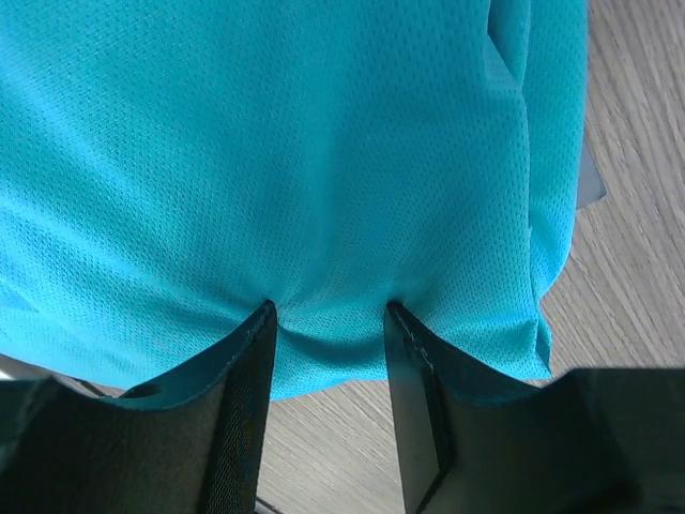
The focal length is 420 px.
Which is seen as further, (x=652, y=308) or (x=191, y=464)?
(x=652, y=308)

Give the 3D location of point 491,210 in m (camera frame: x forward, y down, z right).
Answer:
(0.122, -0.014, 0.043)

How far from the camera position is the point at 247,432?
0.335 feet

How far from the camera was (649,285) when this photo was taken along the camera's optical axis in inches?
7.10

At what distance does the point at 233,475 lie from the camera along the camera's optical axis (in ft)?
0.29

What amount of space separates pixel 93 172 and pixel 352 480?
0.26 m

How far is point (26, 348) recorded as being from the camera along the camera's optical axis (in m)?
0.17

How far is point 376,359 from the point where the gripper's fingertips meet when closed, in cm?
2.6

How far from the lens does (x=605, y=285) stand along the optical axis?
182mm

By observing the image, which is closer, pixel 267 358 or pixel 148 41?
pixel 148 41

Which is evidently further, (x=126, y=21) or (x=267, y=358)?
(x=267, y=358)

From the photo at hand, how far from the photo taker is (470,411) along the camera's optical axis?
0.06 metres

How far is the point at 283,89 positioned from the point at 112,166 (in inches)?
2.12

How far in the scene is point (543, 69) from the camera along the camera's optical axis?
112mm

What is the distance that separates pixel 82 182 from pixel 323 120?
0.07 metres

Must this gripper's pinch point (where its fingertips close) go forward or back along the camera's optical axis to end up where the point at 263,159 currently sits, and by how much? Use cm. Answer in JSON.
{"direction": "back", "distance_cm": 2.9}

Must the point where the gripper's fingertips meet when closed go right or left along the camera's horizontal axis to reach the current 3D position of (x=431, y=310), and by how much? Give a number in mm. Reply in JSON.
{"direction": "right", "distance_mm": 33}

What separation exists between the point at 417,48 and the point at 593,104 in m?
0.08

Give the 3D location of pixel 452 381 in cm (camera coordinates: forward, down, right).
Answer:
(8.1, 2.4, 2.1)

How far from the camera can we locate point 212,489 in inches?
2.88

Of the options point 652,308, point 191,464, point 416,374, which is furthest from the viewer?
point 652,308

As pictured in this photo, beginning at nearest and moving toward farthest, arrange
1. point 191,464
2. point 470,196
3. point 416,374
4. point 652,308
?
1. point 191,464
2. point 416,374
3. point 470,196
4. point 652,308

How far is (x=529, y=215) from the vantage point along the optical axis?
0.13 meters

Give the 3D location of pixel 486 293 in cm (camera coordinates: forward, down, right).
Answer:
(13.5, 1.1, 4.6)

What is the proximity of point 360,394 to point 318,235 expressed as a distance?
5.32 inches

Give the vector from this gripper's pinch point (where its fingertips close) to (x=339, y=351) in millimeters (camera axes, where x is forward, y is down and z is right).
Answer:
(8, 16, 2)

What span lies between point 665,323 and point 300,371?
0.17m
